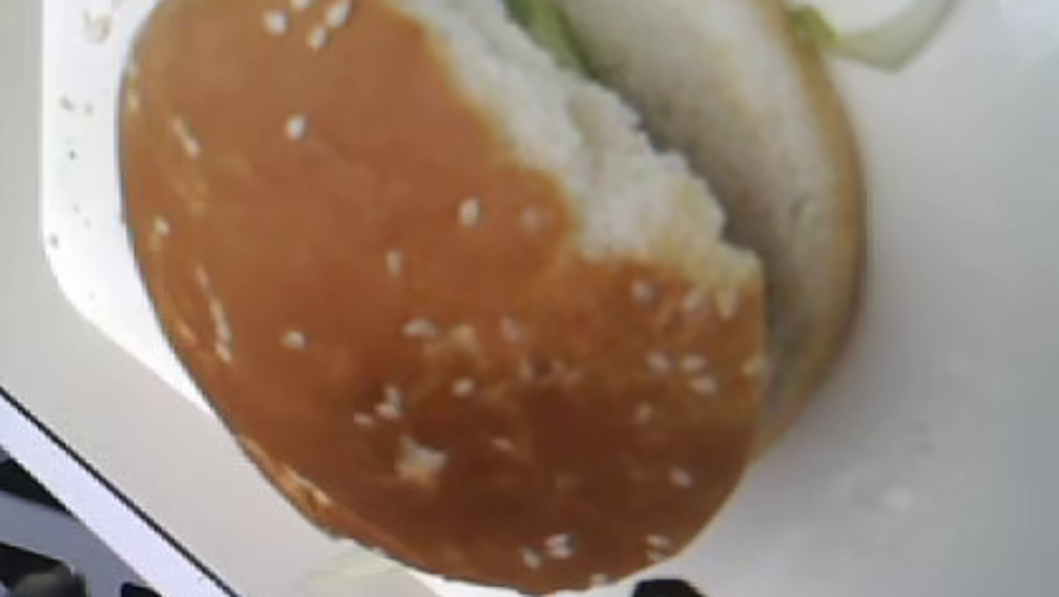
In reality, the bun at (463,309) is 0.087 metres wide.
